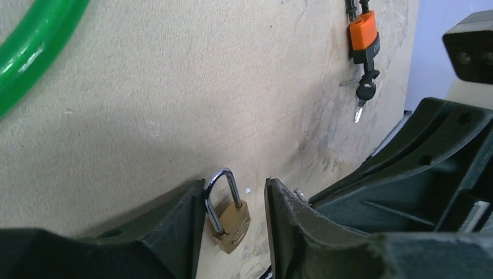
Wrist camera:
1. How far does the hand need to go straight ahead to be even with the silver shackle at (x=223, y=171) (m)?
Approx. 0.013 m.
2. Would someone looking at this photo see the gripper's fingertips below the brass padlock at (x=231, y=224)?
No.
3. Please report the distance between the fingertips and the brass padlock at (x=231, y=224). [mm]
Approx. 33 mm.
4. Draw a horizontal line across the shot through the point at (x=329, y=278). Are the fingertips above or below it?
Above.
